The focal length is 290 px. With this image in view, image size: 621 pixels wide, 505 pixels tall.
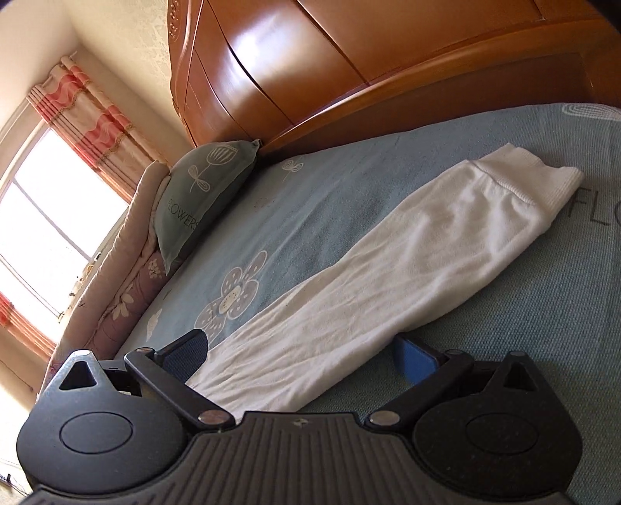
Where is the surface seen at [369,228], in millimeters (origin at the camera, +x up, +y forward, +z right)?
(32, 236, 57)

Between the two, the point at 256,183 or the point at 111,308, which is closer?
the point at 256,183

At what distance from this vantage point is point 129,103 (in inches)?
74.66

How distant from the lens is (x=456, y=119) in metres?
0.244

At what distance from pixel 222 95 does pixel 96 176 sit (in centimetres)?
213.9

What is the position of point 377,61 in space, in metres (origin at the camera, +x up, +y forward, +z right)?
(0.245, 0.273, 0.091)

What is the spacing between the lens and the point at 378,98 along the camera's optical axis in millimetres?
309

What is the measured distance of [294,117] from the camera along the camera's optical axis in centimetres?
52.6

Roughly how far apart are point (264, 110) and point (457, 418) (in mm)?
666

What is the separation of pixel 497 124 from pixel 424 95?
10.2cm

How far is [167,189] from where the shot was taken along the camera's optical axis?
0.810 meters

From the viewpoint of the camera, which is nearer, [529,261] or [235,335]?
[529,261]

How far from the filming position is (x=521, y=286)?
105mm

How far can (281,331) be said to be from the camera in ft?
0.733

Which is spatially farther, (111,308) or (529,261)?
(111,308)

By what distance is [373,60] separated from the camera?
27.5 cm

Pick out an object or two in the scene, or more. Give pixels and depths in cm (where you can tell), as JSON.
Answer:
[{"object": "ribbed cuff", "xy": [536, 175], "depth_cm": 12.0}, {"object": "bright window", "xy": [51, 218]}]

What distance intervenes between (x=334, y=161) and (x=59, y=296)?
291.5cm
